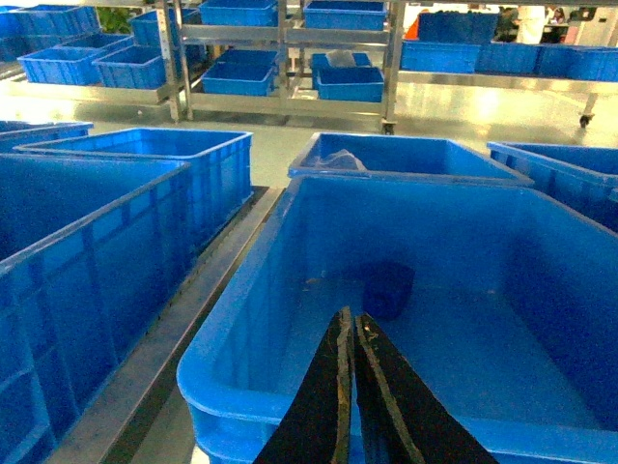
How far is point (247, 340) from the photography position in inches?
10.16

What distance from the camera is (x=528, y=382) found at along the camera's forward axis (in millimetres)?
403

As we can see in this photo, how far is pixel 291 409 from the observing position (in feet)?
0.224

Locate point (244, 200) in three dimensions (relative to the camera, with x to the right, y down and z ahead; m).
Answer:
(-0.178, -0.097, 0.948)

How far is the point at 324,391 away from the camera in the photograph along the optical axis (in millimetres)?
71

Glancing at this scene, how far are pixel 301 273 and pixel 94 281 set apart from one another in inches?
9.78

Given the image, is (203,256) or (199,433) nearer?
(199,433)

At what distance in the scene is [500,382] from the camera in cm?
40.4

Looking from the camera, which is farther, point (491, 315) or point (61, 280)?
point (491, 315)

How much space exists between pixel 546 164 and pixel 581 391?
429 mm

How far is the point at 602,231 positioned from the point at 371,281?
249mm

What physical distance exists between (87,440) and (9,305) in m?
0.127

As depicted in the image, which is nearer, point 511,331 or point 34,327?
point 34,327

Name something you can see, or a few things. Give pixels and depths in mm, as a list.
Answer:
- blue bin (240,372): 248 mm

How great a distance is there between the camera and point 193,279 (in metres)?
0.565

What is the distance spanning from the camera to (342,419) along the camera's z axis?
0.214ft

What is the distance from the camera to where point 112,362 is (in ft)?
1.252

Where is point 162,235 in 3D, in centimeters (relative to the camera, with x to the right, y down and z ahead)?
(-19.8, -0.7, 49.6)
